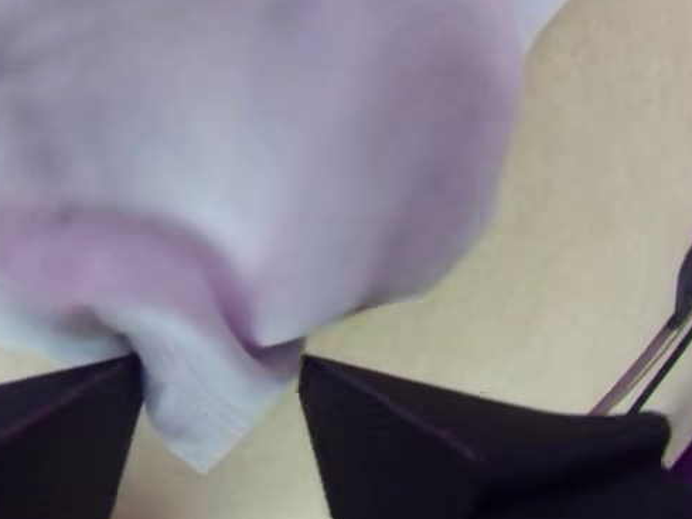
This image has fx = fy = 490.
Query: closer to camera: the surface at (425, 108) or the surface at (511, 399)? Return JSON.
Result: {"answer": "surface at (425, 108)"}
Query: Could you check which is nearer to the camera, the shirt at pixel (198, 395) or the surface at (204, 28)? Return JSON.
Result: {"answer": "surface at (204, 28)"}
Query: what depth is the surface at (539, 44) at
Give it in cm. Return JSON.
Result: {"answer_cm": 12.0}
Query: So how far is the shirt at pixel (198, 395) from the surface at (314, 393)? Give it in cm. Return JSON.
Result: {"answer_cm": 2.8}
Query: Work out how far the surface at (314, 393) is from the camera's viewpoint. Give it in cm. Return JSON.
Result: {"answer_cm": 10.1}
